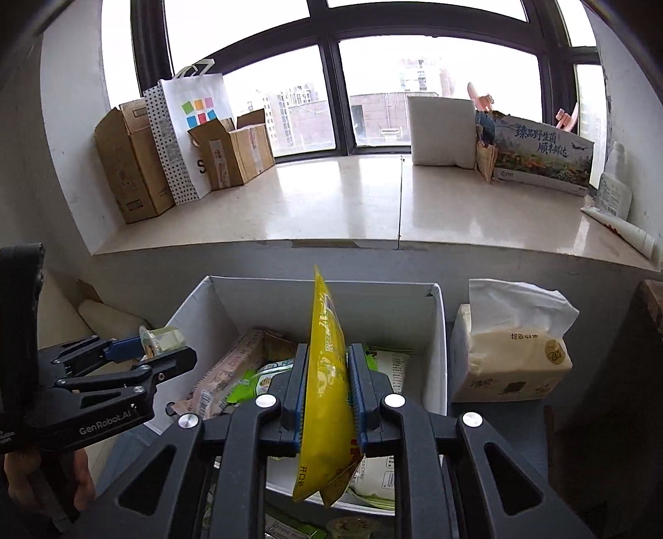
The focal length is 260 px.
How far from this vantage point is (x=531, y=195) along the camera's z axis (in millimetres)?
365

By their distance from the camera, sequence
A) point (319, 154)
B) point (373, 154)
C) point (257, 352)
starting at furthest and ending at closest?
1. point (319, 154)
2. point (373, 154)
3. point (257, 352)

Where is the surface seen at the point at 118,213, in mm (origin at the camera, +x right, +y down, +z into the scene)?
(-741, -263, 655)

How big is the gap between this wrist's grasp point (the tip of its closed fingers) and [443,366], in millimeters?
98

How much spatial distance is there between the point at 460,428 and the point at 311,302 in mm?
239

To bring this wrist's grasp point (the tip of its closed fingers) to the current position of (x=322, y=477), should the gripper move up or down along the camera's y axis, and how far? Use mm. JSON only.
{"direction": "down", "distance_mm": 28}

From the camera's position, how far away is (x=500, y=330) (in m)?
0.215

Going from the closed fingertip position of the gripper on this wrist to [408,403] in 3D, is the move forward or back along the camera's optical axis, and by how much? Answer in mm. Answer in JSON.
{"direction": "back", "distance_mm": 57}

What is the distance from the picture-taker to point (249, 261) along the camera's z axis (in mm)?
380

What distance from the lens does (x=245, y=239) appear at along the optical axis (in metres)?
0.361

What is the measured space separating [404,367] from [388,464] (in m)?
0.118

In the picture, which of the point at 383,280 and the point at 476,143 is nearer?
the point at 383,280

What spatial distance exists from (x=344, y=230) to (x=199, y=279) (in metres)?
0.296

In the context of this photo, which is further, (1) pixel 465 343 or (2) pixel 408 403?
(1) pixel 465 343

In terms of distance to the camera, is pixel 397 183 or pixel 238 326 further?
pixel 397 183

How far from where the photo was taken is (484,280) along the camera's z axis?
0.207 metres

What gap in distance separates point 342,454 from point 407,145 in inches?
33.04

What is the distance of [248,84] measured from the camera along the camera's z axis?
0.655 meters

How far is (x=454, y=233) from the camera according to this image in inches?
11.40

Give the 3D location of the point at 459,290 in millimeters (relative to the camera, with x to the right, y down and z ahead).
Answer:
(175, 4, 305)

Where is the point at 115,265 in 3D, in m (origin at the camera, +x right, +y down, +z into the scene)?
(-0.600, -0.061, 0.539)

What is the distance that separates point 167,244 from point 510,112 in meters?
1.000

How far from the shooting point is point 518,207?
330mm

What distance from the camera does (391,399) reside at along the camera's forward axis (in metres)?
0.075

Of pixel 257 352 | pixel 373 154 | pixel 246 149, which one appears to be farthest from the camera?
pixel 373 154

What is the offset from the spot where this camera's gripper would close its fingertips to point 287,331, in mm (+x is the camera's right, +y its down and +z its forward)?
(-54, 22, 204)

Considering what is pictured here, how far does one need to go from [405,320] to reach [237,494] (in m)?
0.252
